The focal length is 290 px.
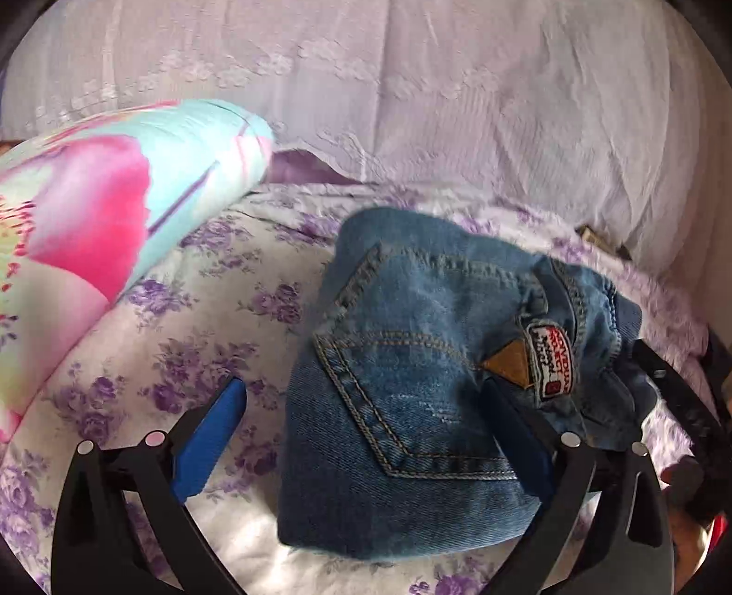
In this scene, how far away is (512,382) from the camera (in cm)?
10.5

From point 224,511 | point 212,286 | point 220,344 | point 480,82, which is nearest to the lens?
point 224,511

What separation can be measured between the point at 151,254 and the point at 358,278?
6.53 inches

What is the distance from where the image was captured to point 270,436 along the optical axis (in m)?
0.13

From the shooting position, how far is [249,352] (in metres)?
0.17

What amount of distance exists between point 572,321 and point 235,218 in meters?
0.31

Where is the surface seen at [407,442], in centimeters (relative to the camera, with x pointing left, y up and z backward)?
(-1.3, -4.4, -7.8)

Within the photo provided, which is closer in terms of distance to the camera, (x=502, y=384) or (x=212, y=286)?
(x=502, y=384)

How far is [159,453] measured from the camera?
0.179 feet

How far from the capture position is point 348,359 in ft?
0.32

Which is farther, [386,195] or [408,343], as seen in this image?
[386,195]

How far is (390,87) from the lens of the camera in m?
0.30

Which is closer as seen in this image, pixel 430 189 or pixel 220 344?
pixel 220 344

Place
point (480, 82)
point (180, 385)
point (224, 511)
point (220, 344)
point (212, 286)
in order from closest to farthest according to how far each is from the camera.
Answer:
point (224, 511) < point (180, 385) < point (220, 344) < point (212, 286) < point (480, 82)

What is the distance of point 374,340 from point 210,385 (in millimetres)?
107

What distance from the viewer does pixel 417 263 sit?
13.2cm

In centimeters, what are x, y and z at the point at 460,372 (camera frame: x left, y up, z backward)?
(-3.6, -2.8, -10.2)

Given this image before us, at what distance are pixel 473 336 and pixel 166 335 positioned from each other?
0.589ft

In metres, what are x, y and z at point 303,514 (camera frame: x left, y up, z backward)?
(0.019, -0.067, -0.068)

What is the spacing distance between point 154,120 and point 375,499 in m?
0.30

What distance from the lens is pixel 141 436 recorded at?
99mm

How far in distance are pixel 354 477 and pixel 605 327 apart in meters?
0.16

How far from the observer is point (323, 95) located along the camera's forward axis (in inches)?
12.18
